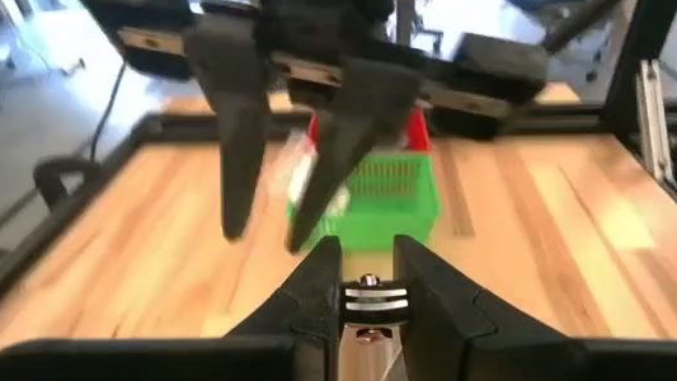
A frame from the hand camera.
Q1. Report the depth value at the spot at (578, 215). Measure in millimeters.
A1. Roughly 462 millimeters.

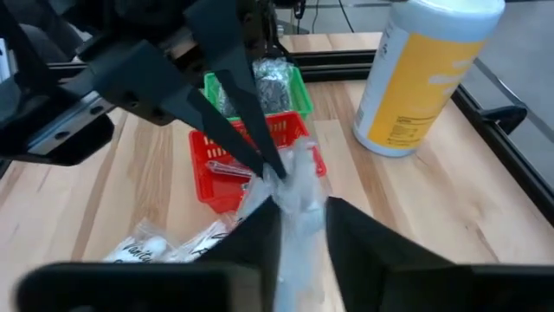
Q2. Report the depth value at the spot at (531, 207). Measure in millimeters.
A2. Roughly 375 millimeters.

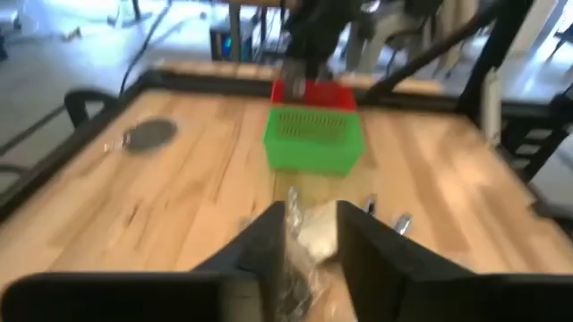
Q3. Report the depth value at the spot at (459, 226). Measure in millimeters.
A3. Roughly 390 millimeters.

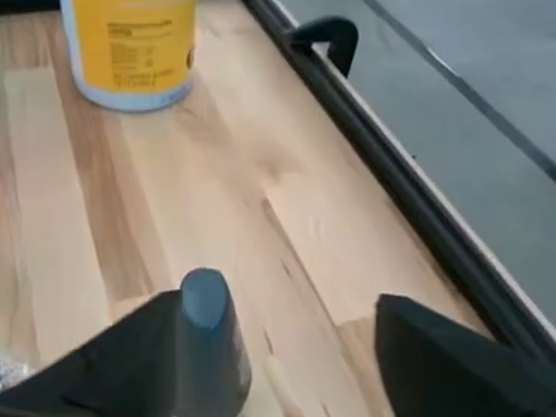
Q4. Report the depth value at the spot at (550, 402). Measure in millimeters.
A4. Roughly 63 millimeters.

